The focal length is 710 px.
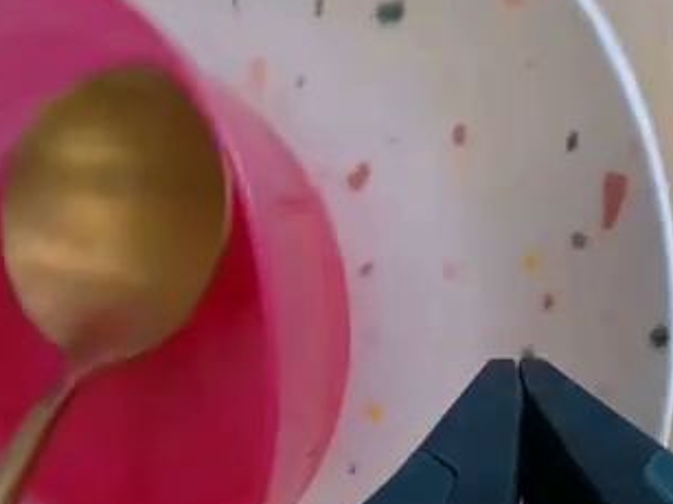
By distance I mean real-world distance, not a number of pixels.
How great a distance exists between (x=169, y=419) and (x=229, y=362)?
1.9cm

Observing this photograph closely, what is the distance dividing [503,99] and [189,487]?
0.316 ft

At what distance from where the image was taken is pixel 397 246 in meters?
0.13

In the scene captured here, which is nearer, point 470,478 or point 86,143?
point 470,478

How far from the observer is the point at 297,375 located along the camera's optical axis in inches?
5.08

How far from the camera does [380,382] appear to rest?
0.13 meters

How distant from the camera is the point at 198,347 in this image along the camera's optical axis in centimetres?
14.7

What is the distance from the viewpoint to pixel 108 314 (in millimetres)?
149

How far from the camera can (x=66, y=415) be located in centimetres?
16.0

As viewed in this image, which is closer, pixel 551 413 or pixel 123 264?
pixel 551 413

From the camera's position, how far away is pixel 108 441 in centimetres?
15.6

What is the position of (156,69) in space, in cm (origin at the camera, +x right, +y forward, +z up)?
(-3.3, 14.3, 3.5)

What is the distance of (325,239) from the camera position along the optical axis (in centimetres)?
13.7

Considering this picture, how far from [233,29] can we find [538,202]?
70mm

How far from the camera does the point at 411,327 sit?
0.433 ft

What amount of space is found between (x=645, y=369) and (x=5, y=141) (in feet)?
0.44

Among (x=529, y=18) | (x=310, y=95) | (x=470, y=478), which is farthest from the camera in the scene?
(x=310, y=95)

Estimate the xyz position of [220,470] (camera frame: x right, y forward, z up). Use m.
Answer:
(-0.022, 0.143, -0.043)

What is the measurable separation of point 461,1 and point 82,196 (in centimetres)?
8.1

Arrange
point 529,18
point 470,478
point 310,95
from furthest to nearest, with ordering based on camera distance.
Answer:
point 310,95 → point 529,18 → point 470,478

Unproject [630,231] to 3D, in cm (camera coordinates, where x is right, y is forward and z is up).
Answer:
(4.8, 11.1, 0.3)

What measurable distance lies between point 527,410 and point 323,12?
0.288 ft
